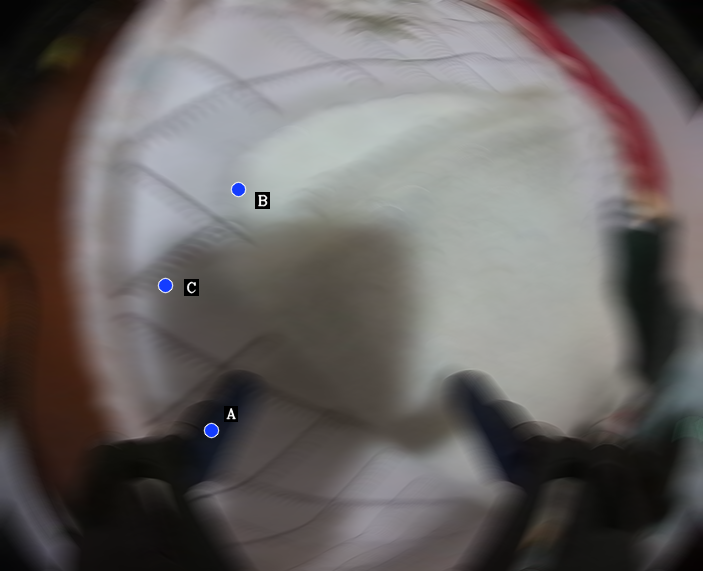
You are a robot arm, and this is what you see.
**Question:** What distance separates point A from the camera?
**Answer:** 0.067 m.

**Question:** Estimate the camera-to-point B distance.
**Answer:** 0.094 m.

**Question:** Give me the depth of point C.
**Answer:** 0.091 m.

